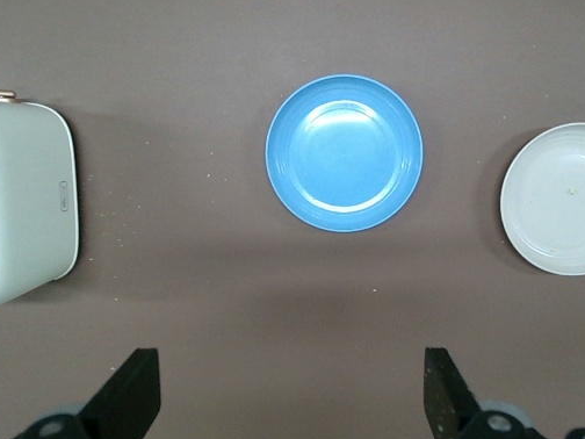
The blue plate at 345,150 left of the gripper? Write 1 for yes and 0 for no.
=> 0
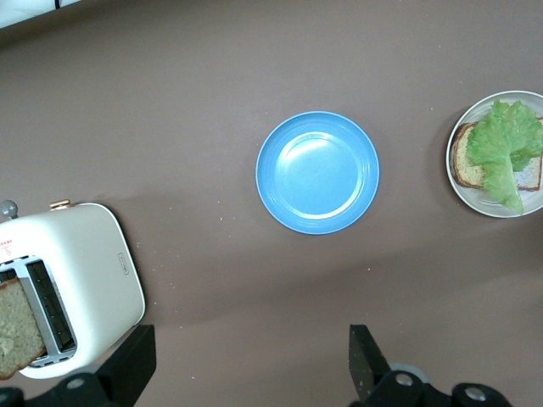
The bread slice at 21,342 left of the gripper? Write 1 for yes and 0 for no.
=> 1
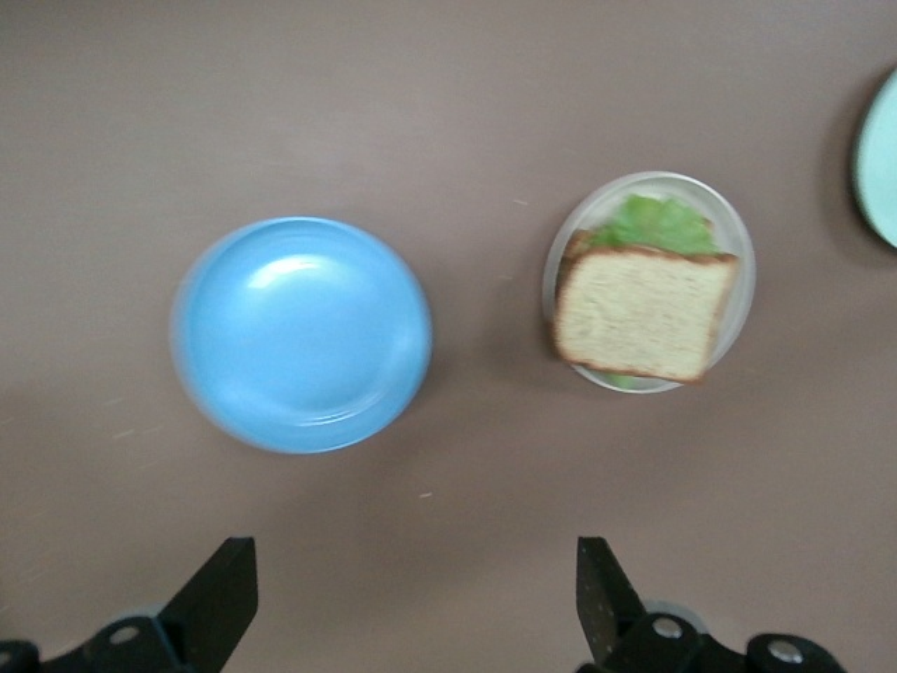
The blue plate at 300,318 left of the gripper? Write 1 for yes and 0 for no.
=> 1
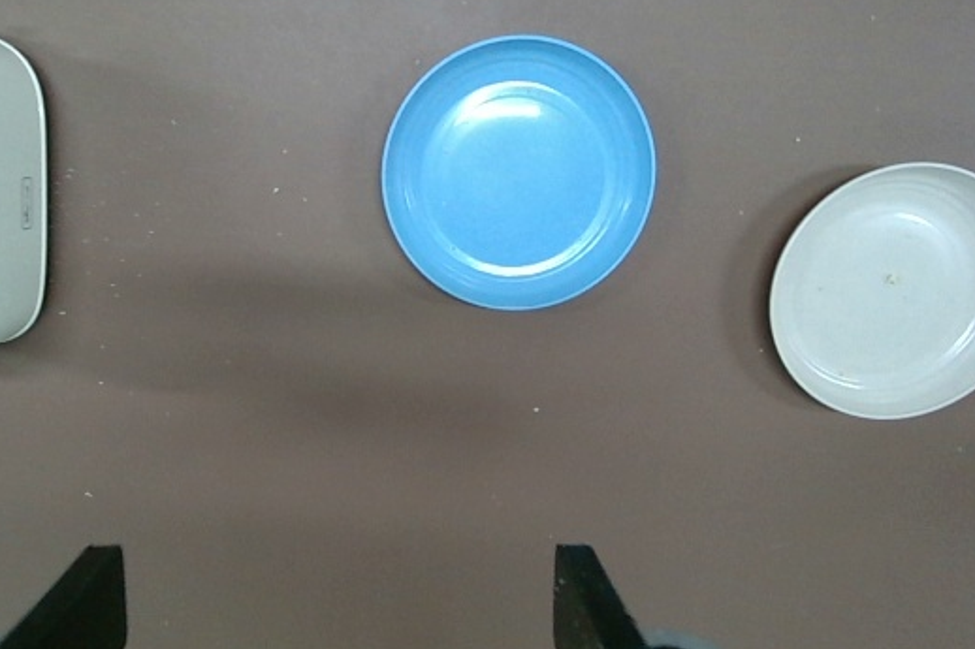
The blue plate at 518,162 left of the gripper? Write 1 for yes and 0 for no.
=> 0
